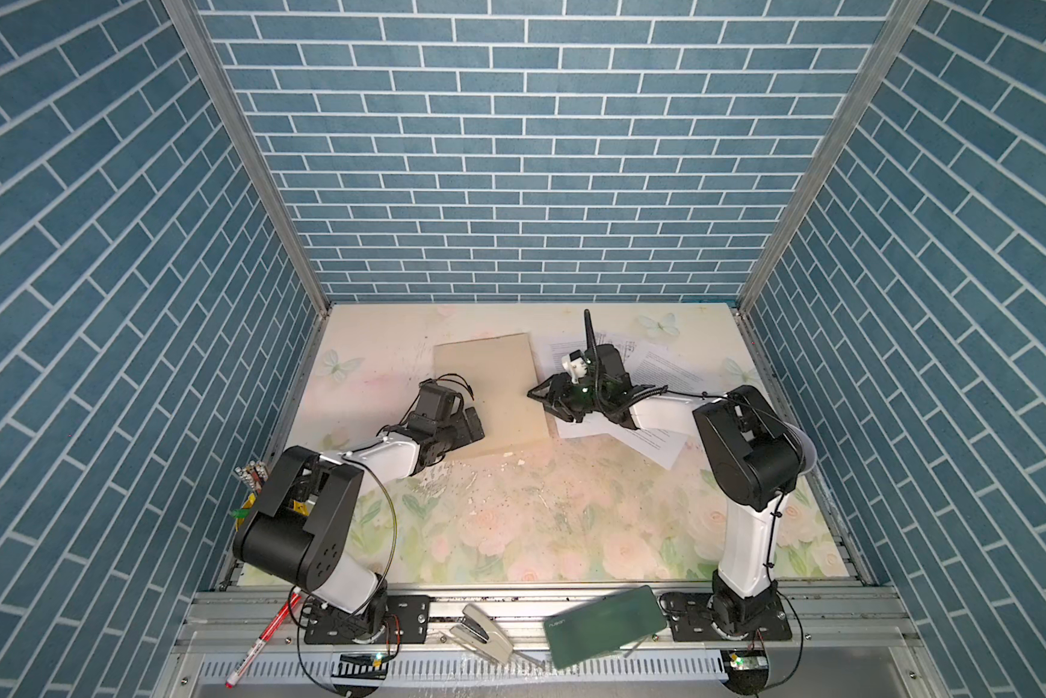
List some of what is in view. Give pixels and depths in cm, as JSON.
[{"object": "grey stapler", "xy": [476, 629], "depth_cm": 72.4}, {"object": "green notebook", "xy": [588, 630], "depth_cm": 73.8}]
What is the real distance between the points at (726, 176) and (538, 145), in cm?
42.8
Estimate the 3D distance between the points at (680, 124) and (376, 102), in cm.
60.9
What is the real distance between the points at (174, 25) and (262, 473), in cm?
76.4
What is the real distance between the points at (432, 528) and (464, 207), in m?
0.709
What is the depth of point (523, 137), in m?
0.922
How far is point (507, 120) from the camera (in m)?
0.891
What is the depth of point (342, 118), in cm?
89.3
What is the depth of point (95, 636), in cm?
59.3
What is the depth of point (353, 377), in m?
1.084
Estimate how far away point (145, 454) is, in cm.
67.2
